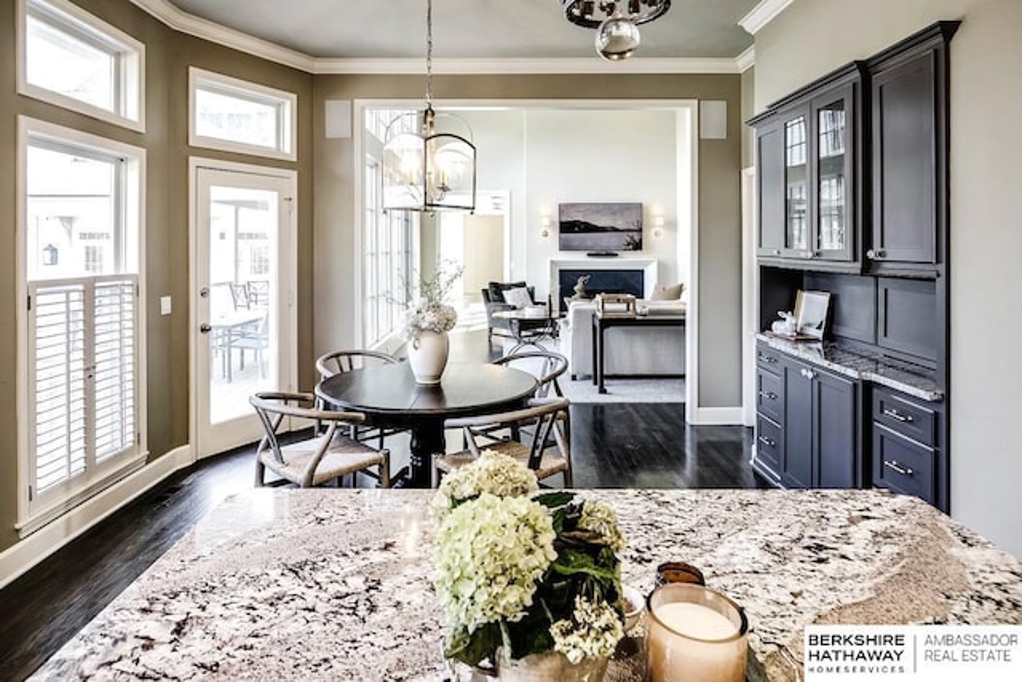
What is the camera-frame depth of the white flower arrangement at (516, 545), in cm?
70.9
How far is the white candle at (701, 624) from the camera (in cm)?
76.9
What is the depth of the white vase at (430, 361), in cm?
362.1
